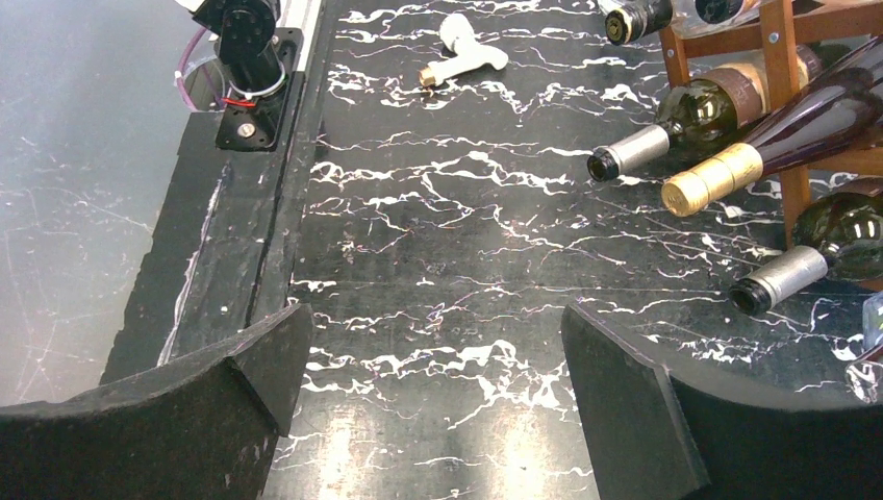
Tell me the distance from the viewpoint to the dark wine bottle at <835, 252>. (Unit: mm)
approx. 341 mm

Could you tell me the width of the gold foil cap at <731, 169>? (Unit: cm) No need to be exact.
approx. 3 cm

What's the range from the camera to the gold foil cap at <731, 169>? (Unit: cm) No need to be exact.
approx. 31 cm

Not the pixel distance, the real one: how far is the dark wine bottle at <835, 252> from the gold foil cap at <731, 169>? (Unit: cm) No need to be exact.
approx. 12 cm

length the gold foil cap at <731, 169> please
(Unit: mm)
approx. 70 mm

